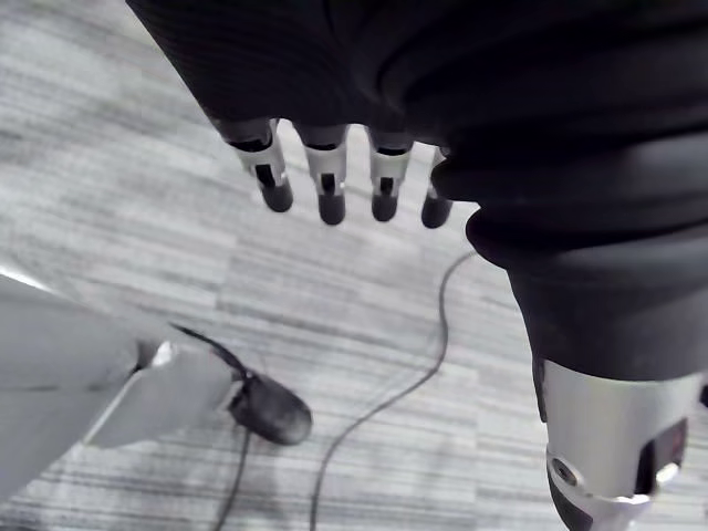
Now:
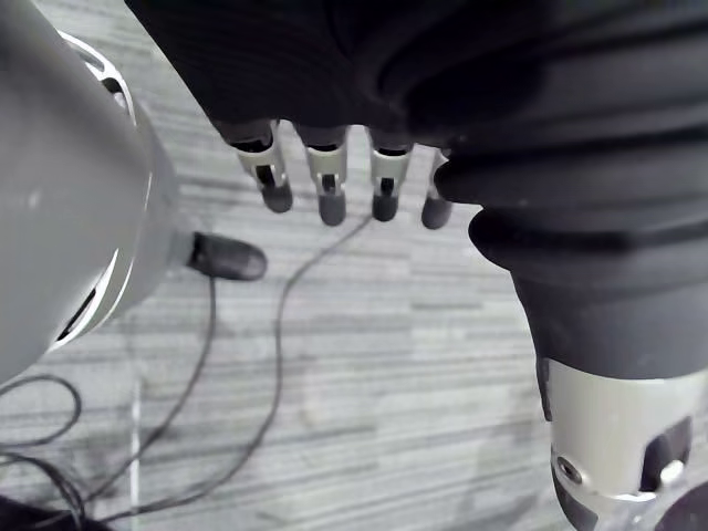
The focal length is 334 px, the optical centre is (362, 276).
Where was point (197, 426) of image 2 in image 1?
out of view
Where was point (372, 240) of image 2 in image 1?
[432, 400]
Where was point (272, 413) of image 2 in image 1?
out of view
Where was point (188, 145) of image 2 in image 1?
[262, 278]
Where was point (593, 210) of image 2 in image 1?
on the gripper
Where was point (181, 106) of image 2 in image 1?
[265, 242]
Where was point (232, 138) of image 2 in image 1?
on the gripper
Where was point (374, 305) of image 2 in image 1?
[429, 487]
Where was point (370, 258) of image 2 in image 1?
[428, 422]
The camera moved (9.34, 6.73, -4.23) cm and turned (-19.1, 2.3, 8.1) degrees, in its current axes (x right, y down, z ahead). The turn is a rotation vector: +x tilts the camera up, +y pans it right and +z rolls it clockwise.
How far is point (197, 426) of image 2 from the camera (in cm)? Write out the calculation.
In image 1: out of view, so can't triangulate
Estimated depth ≈ 54.0 cm
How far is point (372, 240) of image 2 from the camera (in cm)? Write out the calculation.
In image 1: (432, 400)
Lens distortion: small
Corrected for the turn = (432, 400) rotated by (19.1, -2.3, -8.1) degrees = (422, 274)
Disparity in x = 422 - 372 = 50 px
Pixels from centre = 422 - 362 = 60 px
Depth = (focal length × move right - pixels from centre × move ahead) / disparity = (334 × 9.34 - 60 × (-4.23)) / 50 = (3119.56 - (-253.8)) / 50 = 3373.36 / 50 = 67.5 cm
